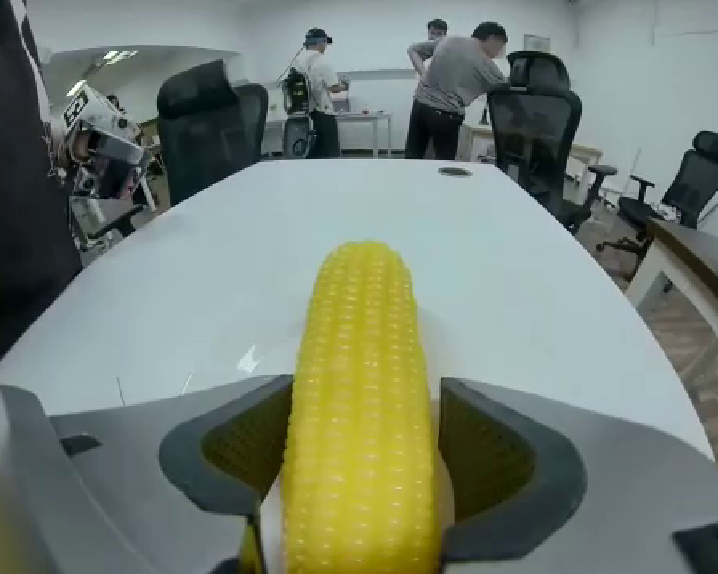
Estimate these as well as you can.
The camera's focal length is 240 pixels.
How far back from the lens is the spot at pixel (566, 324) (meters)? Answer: Looks like 0.142 meters.
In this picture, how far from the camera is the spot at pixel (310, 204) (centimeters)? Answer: 33.1 centimeters from the camera.
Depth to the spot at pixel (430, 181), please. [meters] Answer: Close to 0.385 meters.
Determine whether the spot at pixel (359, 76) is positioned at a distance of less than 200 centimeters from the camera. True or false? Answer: False.
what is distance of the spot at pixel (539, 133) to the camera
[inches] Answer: It's 30.6 inches away.
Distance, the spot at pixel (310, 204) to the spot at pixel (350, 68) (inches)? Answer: 175.3 inches
